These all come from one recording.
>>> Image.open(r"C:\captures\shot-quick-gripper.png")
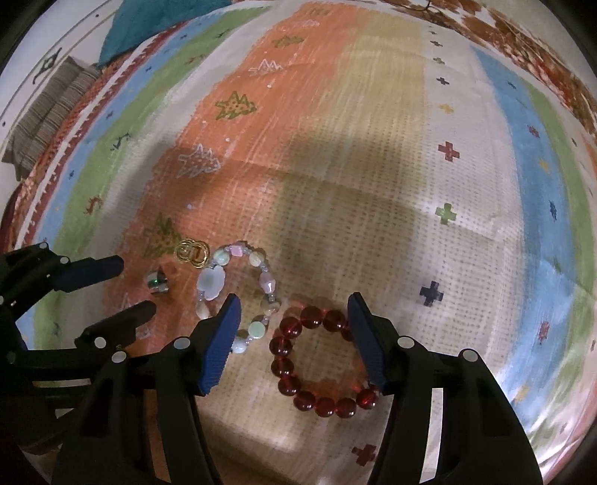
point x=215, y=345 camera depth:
79 mm
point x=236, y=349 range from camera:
124 mm
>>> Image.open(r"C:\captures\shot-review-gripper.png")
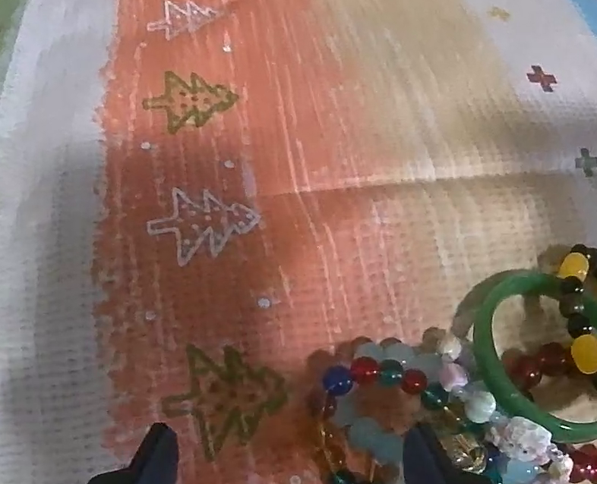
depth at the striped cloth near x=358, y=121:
205 mm
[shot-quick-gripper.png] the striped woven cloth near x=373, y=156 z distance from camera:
150 mm
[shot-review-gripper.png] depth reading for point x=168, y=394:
145 mm
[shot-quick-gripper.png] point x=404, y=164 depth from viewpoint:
146 mm
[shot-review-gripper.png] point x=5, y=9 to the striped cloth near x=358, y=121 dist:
249 mm
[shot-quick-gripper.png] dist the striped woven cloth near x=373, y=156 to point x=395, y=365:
135 mm
